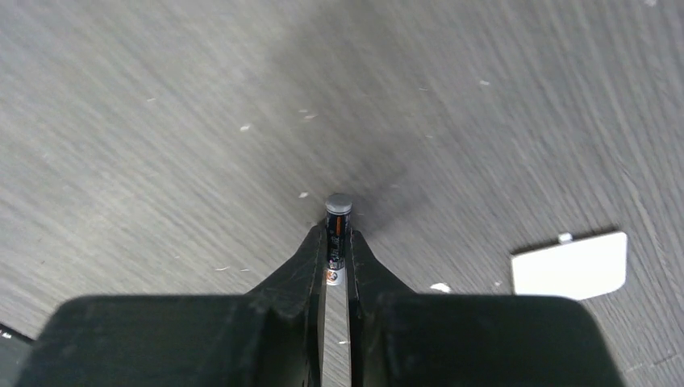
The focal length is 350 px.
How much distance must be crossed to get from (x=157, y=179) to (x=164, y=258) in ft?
0.14

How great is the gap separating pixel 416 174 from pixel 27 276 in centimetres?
18.4

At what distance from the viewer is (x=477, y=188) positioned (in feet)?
0.46

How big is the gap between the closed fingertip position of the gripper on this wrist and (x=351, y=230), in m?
0.008

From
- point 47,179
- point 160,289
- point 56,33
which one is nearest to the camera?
point 56,33

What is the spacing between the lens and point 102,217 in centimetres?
14.5

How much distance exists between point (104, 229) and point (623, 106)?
8.27 inches

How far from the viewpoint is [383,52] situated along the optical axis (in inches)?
4.48

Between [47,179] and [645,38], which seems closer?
[645,38]

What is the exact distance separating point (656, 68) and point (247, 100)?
5.53 inches

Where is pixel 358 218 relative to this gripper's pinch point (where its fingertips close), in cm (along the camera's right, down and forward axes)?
(0.9, -0.7, -0.2)

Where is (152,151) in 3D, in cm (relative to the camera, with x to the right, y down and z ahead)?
(-7.2, -1.6, 13.0)

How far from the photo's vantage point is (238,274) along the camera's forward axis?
0.16 metres

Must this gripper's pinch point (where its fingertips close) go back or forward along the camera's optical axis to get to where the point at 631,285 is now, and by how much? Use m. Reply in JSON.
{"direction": "forward", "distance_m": 0.022}

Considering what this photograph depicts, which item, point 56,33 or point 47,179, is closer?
point 56,33

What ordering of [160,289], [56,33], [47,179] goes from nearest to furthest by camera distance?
[56,33], [47,179], [160,289]

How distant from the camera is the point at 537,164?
13.6 cm

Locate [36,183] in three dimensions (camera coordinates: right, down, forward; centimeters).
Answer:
(-12.1, -0.4, 13.6)

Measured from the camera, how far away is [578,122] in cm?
12.7

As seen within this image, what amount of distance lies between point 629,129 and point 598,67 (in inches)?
1.18

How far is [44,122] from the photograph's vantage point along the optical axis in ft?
0.41

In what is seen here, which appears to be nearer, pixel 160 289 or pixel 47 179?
pixel 47 179

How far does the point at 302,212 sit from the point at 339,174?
23mm

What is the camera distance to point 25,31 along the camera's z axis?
0.11m

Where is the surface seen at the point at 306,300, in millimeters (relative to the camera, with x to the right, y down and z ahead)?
(-8, 21, 71)

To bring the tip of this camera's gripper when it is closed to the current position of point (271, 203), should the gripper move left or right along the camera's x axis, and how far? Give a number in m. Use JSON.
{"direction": "left", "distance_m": 0.027}

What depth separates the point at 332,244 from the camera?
0.479 feet
